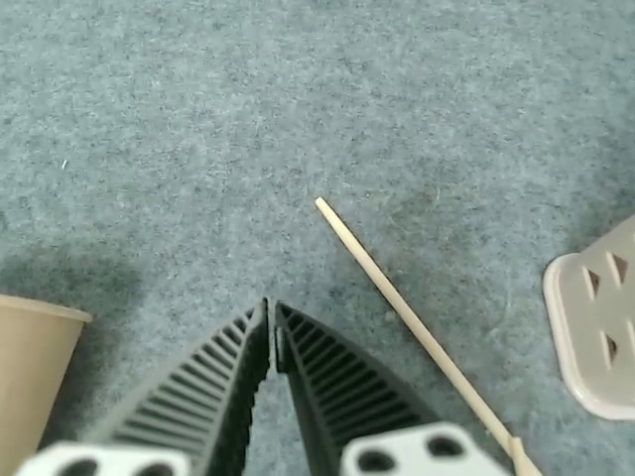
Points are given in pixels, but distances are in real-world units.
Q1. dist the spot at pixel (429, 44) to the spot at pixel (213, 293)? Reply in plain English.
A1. Straight-line distance, the spot at pixel (429, 44) to the spot at pixel (213, 293): 16.3 cm.

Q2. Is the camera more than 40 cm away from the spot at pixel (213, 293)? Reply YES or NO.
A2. NO

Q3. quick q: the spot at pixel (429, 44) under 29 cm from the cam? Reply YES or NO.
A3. YES

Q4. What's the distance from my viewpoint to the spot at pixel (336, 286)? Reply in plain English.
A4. From where the picture was taken, the spot at pixel (336, 286) is about 19.1 cm away.

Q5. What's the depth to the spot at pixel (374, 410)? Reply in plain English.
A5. From the viewpoint of this photo, the spot at pixel (374, 410) is 8.5 cm away.

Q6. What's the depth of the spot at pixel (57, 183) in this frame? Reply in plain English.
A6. The estimated depth of the spot at pixel (57, 183) from the camera is 19.9 cm.

